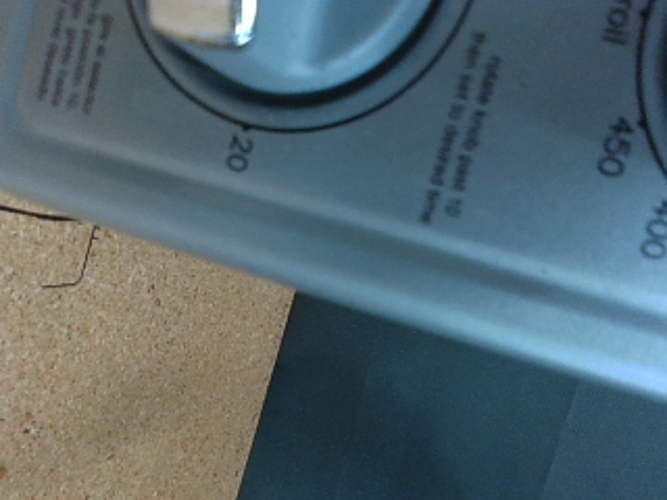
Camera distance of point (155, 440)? 32.3 cm
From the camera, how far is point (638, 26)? 6.7 cm
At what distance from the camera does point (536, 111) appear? 6.9 cm
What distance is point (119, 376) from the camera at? 27.6 cm
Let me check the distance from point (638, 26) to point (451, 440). 38.5 cm
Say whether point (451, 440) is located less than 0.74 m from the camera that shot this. yep
